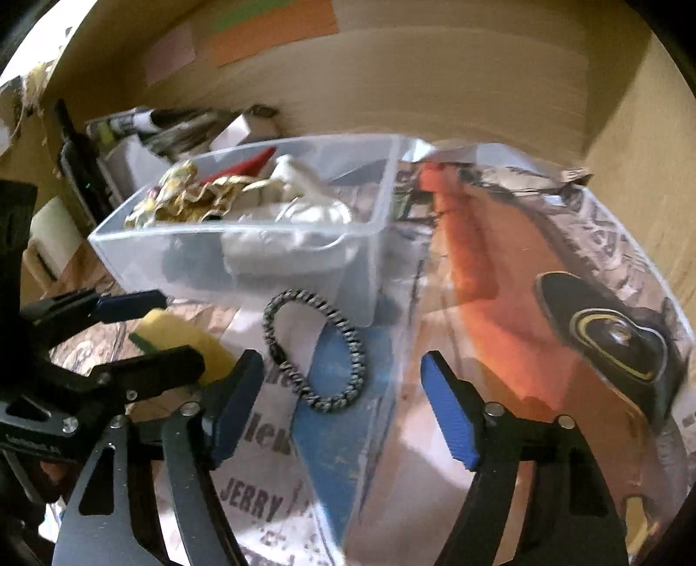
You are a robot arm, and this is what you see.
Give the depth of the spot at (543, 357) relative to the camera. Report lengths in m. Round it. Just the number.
0.12
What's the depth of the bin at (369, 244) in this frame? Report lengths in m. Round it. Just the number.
0.11
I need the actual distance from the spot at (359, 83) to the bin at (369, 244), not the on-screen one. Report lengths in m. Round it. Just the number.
0.28
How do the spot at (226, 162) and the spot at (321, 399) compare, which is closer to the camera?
spot at (321, 399)
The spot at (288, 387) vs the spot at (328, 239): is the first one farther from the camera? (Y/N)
Y.
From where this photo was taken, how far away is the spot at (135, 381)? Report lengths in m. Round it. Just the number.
0.08
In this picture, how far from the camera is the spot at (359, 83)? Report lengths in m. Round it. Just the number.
0.26
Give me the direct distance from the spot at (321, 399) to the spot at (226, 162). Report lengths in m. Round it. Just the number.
0.27
